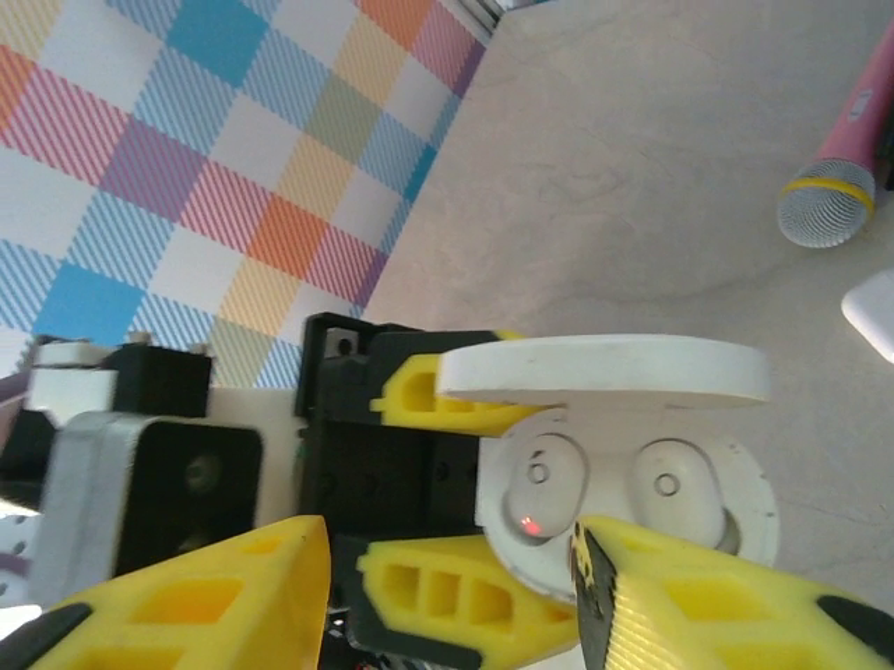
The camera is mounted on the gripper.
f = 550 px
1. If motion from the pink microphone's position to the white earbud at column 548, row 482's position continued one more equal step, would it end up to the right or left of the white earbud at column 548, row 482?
Left
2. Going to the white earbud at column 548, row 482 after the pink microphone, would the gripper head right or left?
Left
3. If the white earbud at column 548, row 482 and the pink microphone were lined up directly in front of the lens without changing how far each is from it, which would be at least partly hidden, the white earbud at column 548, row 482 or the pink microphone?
The pink microphone
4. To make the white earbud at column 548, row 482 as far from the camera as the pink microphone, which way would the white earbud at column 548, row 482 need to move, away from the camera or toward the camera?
Away from the camera
